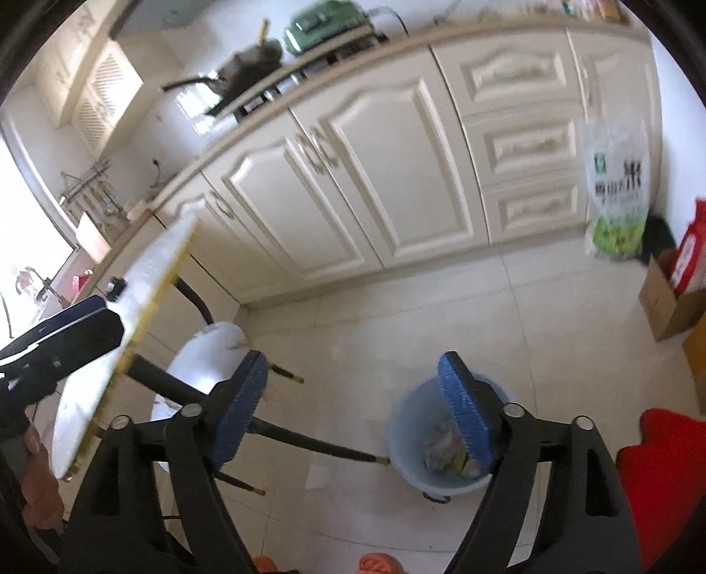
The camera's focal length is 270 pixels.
By my estimate, the point at (227, 114) is 75cm from the camera.
The bin at pixel (415, 442) appears at a camera distance of 56cm.
Looking at the point at (471, 351) and the worktop at pixel (146, 309), the camera sits closer to the worktop at pixel (146, 309).
In the depth comparison of the point at (360, 144) and the point at (231, 438), the closer one is the point at (231, 438).
Taking depth into account, the worktop at pixel (146, 309) and the point at (336, 387) are 78cm apart.
